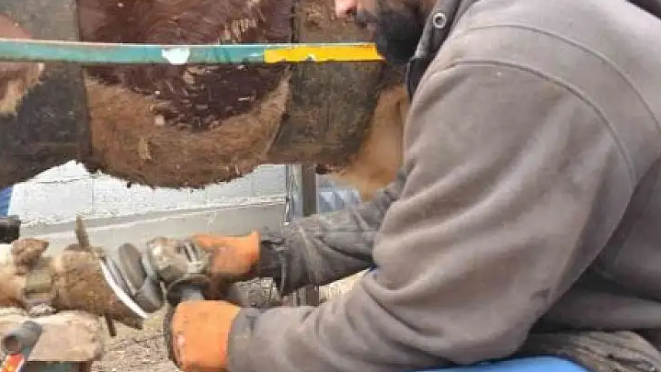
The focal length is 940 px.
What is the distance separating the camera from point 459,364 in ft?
4.58

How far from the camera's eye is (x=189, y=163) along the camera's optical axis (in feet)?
8.90

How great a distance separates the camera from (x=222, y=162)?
2750 millimetres

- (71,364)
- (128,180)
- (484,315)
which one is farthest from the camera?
(128,180)

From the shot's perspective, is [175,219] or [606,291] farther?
[175,219]

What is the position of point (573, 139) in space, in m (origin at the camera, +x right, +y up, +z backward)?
(0.32, 0.06, -1.26)

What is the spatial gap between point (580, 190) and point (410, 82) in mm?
608

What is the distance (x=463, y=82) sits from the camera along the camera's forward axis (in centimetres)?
131

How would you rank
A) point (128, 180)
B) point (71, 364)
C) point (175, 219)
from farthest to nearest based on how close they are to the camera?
point (175, 219) → point (128, 180) → point (71, 364)

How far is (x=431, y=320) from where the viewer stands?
4.39ft

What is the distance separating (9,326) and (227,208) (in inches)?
186

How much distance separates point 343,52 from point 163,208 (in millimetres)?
4184

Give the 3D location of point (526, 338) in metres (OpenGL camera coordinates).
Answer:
(0.30, -0.23, -1.46)

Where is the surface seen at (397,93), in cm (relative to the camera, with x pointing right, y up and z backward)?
(20, 28, -286)

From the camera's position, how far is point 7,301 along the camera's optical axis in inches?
77.4

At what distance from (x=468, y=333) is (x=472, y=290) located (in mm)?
63

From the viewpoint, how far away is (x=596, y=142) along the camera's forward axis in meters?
1.26

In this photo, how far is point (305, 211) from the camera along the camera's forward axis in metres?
4.36

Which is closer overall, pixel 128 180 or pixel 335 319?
pixel 335 319

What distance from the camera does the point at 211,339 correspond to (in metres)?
1.68

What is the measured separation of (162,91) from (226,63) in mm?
381

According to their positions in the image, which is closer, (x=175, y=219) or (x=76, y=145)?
(x=76, y=145)

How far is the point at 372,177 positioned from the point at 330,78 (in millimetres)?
568
